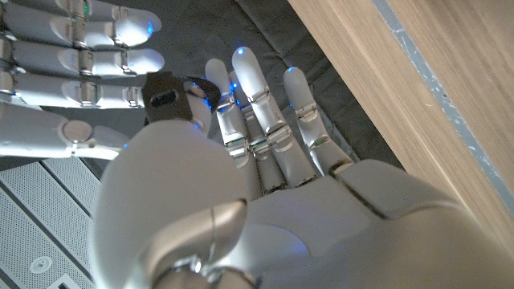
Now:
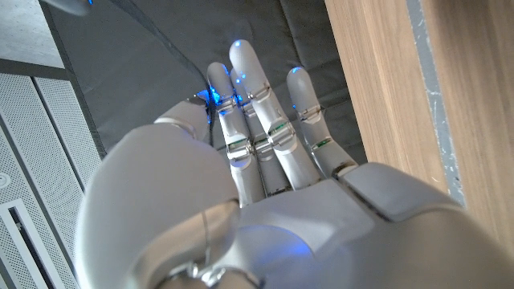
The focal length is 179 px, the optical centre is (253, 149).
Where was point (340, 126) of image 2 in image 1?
[331, 93]
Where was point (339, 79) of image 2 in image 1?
[315, 51]
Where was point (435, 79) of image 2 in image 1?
[396, 19]
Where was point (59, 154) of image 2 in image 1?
[85, 221]
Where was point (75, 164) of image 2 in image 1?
hidden
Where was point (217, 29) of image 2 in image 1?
[191, 52]
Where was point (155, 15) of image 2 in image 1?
hidden
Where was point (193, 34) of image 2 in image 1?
[171, 65]
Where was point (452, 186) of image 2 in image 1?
[444, 104]
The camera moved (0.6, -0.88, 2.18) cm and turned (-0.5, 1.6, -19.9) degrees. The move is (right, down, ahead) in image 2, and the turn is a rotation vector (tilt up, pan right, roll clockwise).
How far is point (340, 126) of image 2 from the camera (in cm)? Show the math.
In image 1: (331, 93)
Lens distortion: small
Without the rotation = (331, 93) rotated by (0.5, -1.6, 19.9) degrees = (340, 121)
Shift in y = 121 - 126 = -5 px, too small to triangulate
Estimated depth ≈ 47.1 cm
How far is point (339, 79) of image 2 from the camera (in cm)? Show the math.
In image 1: (315, 51)
Lens distortion: small, but non-square pixels can throw off triangulation
Estimated depth ≈ 45.6 cm
